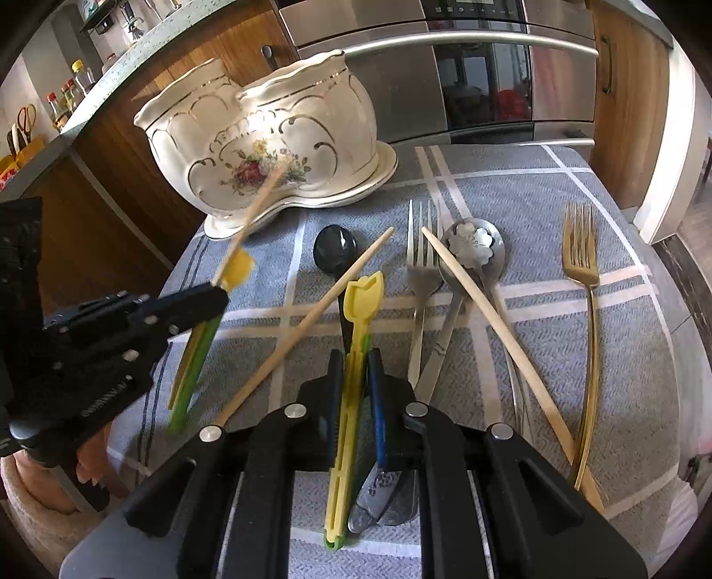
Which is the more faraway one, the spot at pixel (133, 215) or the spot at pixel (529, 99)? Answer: the spot at pixel (133, 215)
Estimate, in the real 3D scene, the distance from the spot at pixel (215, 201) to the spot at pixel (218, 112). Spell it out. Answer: seventy-one millimetres
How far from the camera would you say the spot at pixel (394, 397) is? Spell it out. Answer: eighty-eight millimetres
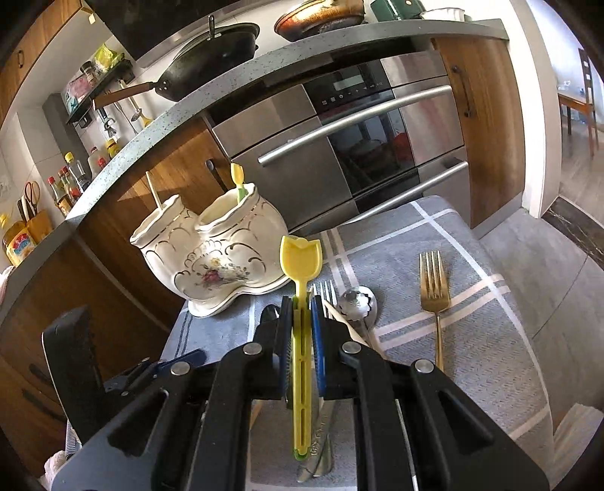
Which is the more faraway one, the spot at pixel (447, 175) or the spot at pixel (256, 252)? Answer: the spot at pixel (447, 175)
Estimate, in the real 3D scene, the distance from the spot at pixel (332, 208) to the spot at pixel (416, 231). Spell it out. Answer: three hundred six millimetres
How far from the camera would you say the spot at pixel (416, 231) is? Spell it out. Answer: two hundred forty-eight millimetres
